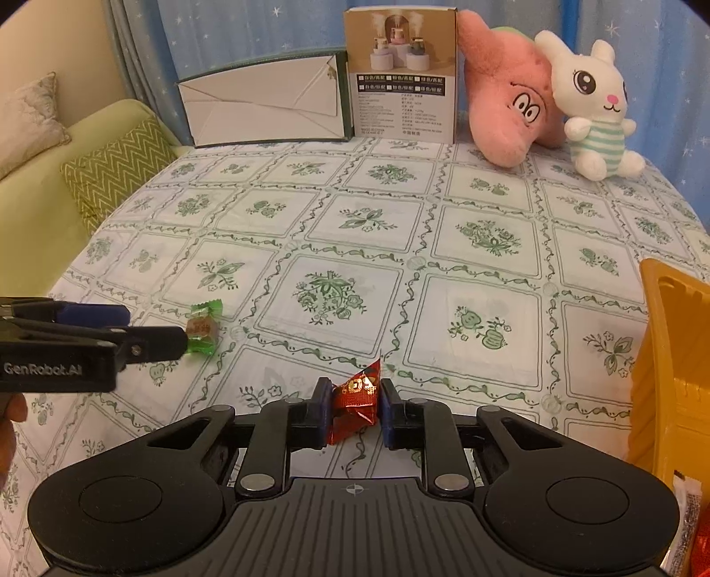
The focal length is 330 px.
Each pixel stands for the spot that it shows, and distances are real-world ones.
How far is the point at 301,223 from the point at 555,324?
0.22 metres

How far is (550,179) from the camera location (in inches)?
12.08

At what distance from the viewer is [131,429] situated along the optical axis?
0.17 metres

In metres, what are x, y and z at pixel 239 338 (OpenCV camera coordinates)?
(-0.076, 0.020, 0.213)

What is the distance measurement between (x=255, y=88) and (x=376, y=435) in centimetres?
44.7

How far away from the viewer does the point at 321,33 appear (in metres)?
0.58

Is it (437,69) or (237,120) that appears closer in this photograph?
(437,69)

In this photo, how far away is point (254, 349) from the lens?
0.675 ft

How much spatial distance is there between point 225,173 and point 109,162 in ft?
2.78

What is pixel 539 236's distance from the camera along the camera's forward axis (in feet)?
0.81

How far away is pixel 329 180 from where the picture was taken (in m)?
0.33

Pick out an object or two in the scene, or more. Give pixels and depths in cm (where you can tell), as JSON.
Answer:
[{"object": "orange plastic bin", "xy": [666, 377]}, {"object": "red-wrapped candy", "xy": [357, 401], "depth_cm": 12.9}, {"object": "green zigzag cushion", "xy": [118, 168], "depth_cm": 83.6}, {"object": "green-wrapped candy", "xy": [202, 328], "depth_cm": 20.5}]

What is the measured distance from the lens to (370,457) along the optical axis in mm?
156

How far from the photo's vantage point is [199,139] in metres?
0.45

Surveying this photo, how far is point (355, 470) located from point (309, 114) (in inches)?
16.23

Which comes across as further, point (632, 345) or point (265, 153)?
point (265, 153)

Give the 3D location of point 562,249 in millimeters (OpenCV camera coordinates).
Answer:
(174, -48, 234)

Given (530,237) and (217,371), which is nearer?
(217,371)
